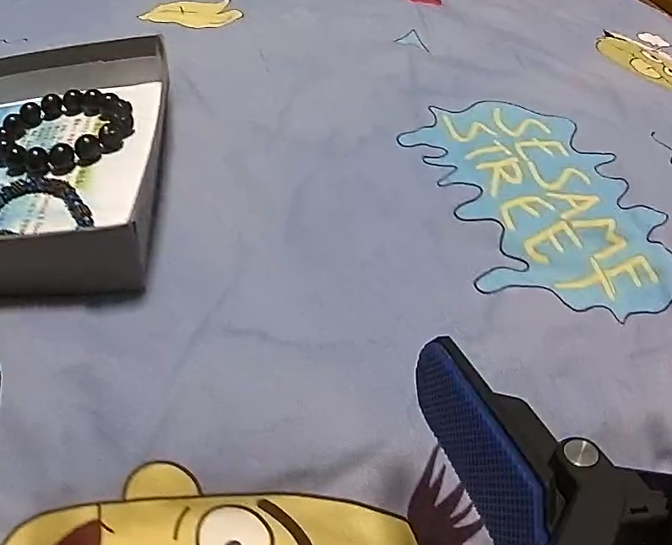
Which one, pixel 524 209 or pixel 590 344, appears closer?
pixel 590 344

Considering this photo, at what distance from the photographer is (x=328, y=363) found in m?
0.178

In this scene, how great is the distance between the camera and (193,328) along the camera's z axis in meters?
0.185

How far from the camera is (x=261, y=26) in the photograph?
39.8 cm

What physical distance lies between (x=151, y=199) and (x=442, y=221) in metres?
0.134

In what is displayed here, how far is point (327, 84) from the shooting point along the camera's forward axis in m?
0.326

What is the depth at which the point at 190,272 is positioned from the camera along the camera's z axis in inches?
8.14

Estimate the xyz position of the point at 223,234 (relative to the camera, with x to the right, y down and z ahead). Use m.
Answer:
(-0.049, -0.016, 0.224)

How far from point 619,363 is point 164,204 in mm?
219

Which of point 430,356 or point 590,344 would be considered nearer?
point 430,356

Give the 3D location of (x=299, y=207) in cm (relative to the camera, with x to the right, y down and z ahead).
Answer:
(-1.7, -3.0, 23.9)

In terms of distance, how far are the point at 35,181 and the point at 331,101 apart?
7.16 inches

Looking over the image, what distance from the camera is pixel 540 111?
0.317 m

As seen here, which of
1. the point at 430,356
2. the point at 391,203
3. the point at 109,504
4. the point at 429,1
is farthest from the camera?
the point at 429,1

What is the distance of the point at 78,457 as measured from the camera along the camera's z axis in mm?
147

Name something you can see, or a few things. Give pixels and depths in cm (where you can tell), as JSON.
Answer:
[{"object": "black bead bracelet", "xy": [67, 141]}, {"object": "blue Sesame Street blanket", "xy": [337, 200], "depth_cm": 24.4}]

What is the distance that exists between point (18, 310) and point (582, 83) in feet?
1.324

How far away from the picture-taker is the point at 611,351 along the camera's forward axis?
20.2cm
